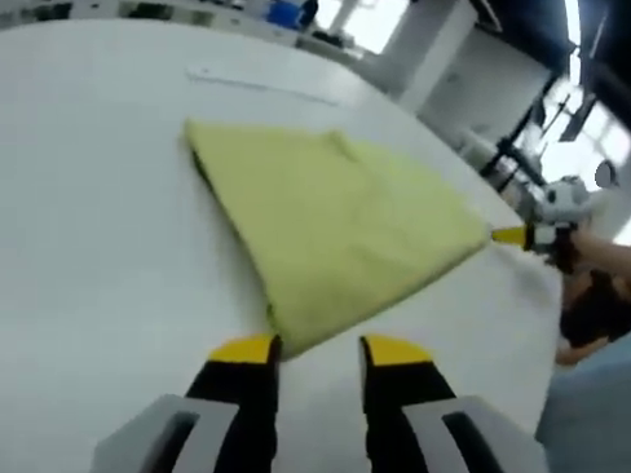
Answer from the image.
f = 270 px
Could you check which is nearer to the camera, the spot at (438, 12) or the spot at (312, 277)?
The spot at (312, 277)

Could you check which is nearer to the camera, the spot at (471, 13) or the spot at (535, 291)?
The spot at (535, 291)

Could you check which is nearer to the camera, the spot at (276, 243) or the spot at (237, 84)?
The spot at (276, 243)

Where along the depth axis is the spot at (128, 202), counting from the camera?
0.147 m

